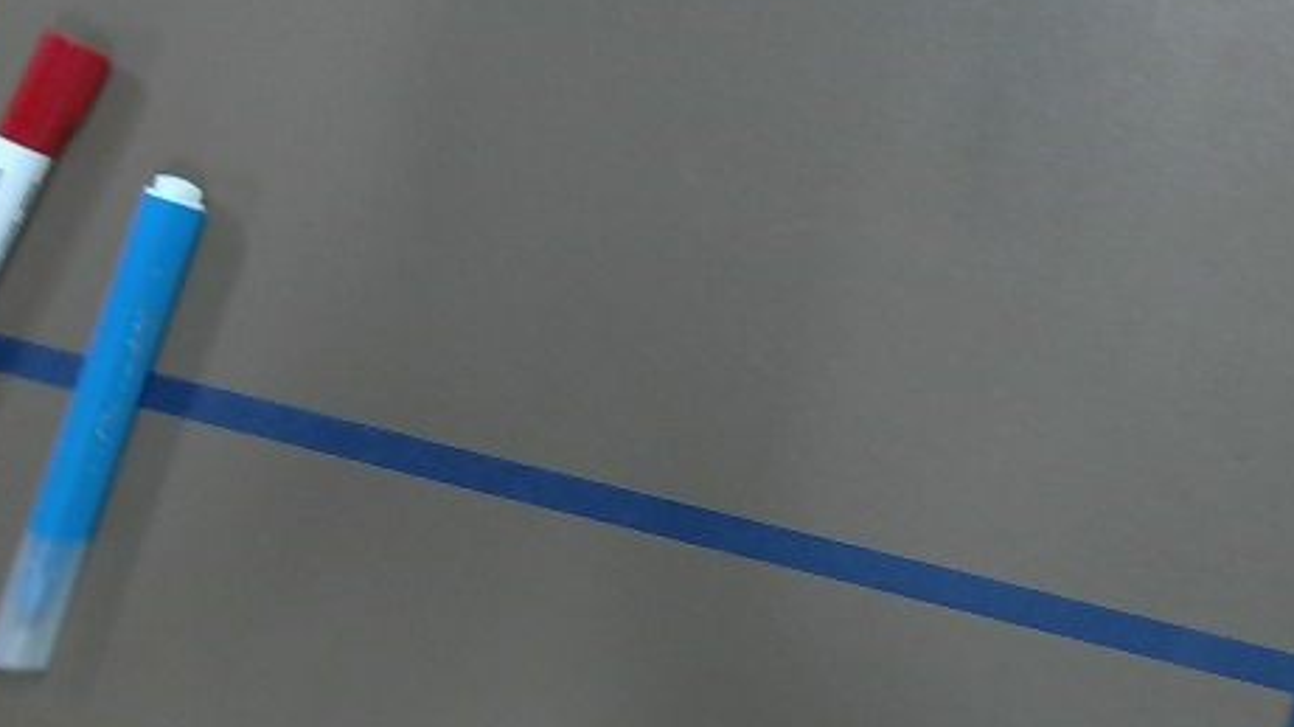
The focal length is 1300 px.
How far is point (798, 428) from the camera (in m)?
0.34
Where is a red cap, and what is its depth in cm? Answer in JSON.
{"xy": [63, 77], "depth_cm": 33.9}
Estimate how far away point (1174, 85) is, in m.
0.34
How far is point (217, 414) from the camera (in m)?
0.34
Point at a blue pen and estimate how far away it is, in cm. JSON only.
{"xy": [169, 223], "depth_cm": 33.6}
